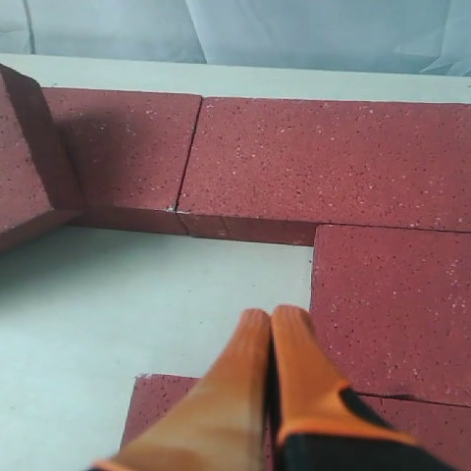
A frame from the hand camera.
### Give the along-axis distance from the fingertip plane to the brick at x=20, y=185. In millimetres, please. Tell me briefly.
Something like 232 mm.

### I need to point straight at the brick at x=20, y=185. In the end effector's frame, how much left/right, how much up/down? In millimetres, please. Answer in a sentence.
Shift 178 mm to the left and 29 mm down.

